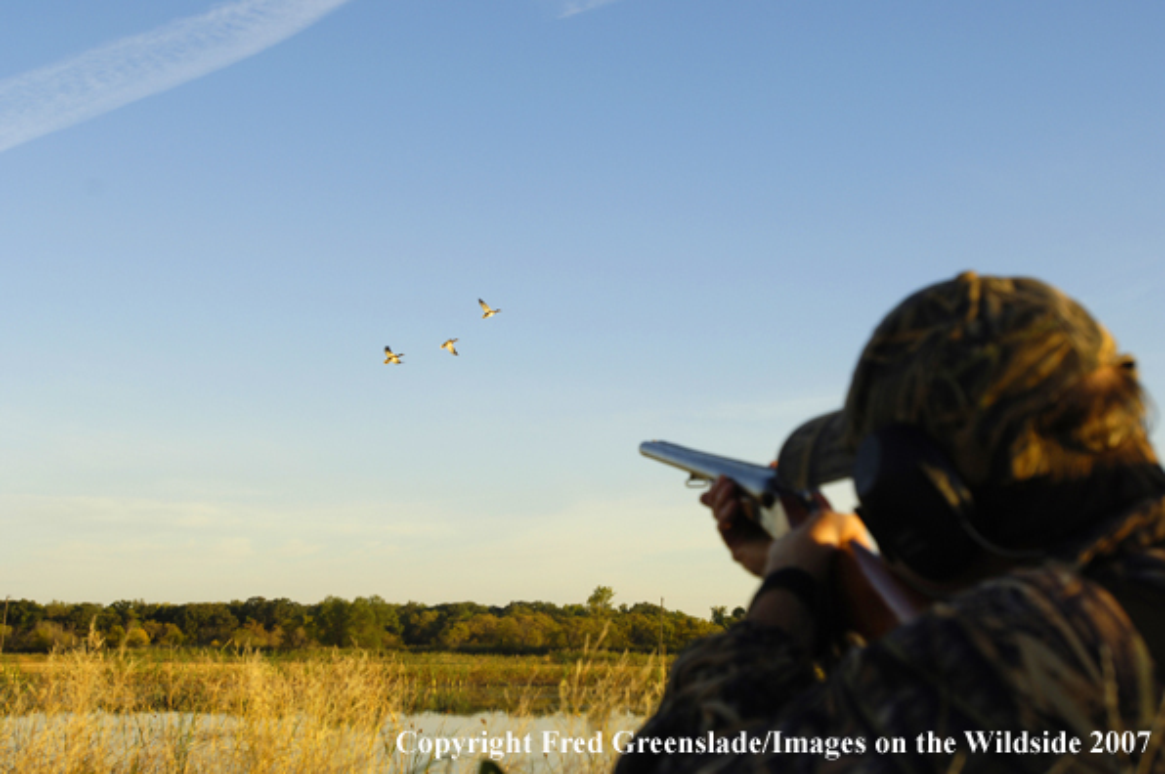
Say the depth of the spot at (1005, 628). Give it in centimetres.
Roughly 80.6 cm.
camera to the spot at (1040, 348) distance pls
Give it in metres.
I'd say 0.904 m.
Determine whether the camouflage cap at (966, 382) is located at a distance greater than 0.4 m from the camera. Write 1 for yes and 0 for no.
1
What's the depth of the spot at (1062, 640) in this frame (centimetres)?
80.4 cm, roughly.
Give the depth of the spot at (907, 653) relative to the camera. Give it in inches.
Close to 32.2 in.
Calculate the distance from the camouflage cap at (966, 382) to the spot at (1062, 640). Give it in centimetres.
About 19.7 cm apart.
